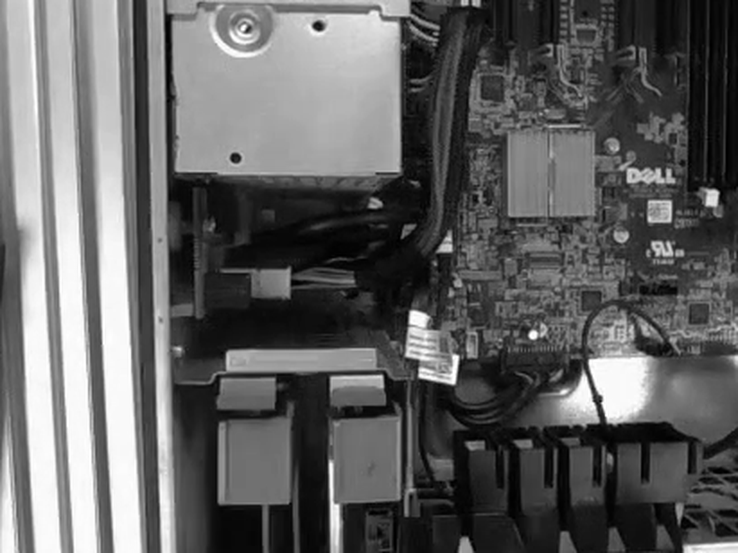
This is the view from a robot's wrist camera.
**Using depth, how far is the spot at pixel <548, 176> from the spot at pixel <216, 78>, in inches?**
7.5 inches.

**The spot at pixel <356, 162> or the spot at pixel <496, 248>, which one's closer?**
The spot at pixel <356, 162>.

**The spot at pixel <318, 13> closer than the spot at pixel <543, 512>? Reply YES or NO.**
YES.

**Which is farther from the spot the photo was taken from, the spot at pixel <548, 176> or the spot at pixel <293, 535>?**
The spot at pixel <548, 176>.

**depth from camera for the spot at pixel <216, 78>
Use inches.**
7.5 inches.

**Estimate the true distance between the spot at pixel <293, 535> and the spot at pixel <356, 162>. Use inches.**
5.4 inches.

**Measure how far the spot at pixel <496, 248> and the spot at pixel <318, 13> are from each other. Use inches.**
7.1 inches.

